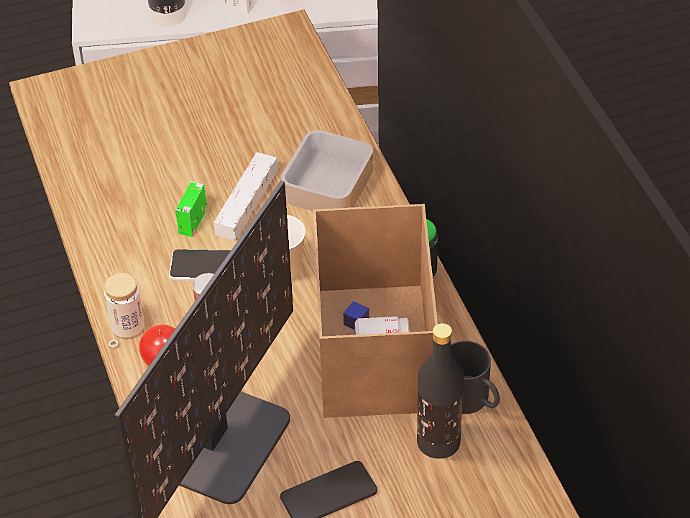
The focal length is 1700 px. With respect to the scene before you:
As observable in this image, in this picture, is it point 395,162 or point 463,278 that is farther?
point 395,162

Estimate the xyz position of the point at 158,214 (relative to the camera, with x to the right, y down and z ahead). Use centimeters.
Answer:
(-36.8, -8.9, 335.3)

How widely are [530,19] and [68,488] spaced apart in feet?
5.011

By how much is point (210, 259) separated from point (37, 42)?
1.728m

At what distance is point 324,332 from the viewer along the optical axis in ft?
10.294

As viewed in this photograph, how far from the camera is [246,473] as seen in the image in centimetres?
292.1

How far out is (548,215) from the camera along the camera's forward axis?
3133 millimetres

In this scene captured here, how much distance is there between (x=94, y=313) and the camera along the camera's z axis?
3183 millimetres

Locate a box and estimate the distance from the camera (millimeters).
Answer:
(246,196), 3326 millimeters

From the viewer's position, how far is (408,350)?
2.881m

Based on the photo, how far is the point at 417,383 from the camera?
9.677 ft

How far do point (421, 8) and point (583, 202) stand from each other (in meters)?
0.769

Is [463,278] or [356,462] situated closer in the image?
[356,462]

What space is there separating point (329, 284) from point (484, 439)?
443mm

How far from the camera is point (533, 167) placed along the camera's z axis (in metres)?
3.141

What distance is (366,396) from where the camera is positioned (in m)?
2.970

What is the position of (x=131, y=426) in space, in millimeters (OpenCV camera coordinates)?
(-323, 253, 2566)

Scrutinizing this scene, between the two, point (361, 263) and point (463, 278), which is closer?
point (361, 263)

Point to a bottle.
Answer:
(440, 398)
